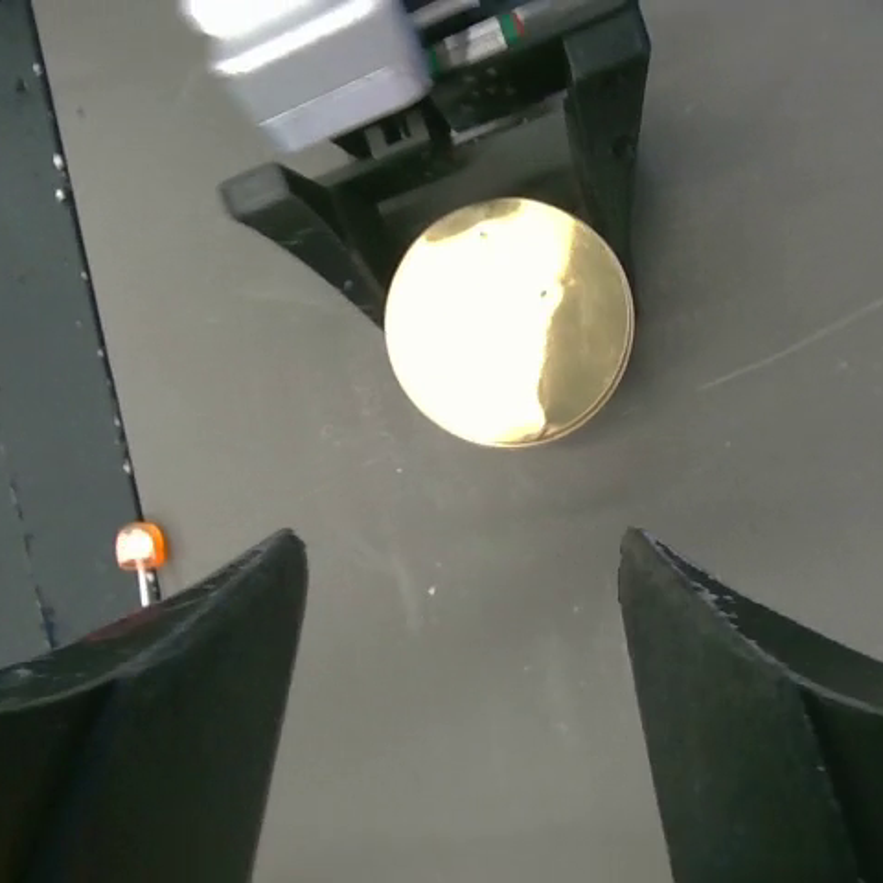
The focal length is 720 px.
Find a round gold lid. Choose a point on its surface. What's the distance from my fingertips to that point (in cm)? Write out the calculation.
Where the fingertips would meet: pixel (461, 545), depth ≈ 14.9 cm
Round gold lid: pixel (510, 317), depth ≈ 24.2 cm
Forward = object depth − fingertip depth = 24.2 − 14.9 = 9.3 cm
Right of the fingertips ≈ 1.4 cm
Down from the fingertips ≈ -6.4 cm
Distance = √(forward² + right² + down²) = √(9.3² + 1.4² + (-6.4)²) = 11.4 cm
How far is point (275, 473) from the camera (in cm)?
33.4
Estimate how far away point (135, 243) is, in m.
0.339
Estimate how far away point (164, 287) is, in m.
0.338
